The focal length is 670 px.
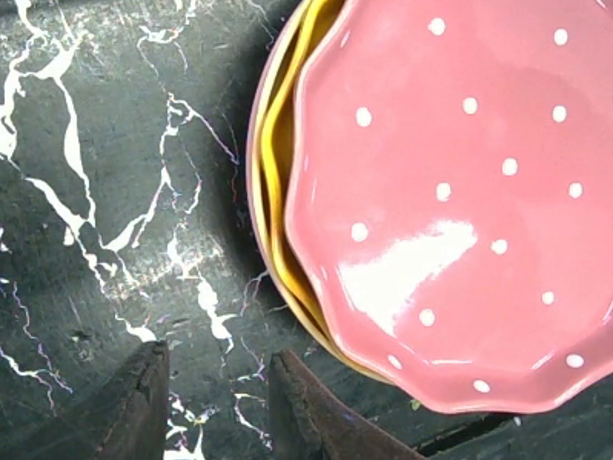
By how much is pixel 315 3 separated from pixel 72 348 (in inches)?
6.67

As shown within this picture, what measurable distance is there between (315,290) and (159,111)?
0.335ft

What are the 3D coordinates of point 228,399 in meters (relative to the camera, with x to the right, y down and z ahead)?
(-0.037, 0.079, 0.305)

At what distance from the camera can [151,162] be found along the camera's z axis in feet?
0.913

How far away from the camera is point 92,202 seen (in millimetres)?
271

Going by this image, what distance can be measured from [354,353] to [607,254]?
0.130 m

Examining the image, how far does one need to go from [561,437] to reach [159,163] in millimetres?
276

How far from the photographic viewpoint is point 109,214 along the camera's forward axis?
27.4 cm

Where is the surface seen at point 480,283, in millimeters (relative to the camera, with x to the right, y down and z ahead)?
(71, 23, 286)

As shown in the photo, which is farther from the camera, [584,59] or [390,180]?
[584,59]

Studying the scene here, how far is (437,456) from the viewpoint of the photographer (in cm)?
36.0

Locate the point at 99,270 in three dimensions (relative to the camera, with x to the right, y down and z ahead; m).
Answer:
(-0.089, 0.017, 0.275)

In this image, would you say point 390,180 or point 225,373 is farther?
point 225,373

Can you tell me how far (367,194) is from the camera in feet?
0.869

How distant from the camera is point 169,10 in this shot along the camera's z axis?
27.4 cm

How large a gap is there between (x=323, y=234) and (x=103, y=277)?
9.6 centimetres

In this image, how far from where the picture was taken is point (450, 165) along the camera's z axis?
27.6cm

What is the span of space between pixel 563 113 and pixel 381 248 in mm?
96

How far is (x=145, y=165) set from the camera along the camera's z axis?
0.911 ft

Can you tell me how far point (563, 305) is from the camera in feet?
0.984

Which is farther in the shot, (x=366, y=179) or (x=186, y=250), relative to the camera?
(x=186, y=250)
